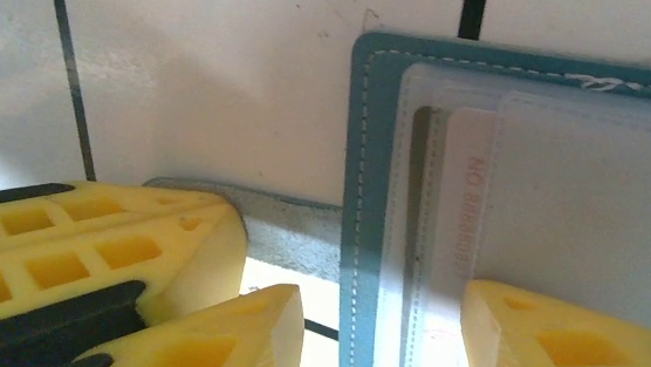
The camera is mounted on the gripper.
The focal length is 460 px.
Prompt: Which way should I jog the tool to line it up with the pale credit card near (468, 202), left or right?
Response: Right.

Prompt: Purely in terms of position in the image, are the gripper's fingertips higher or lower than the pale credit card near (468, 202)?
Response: Lower.

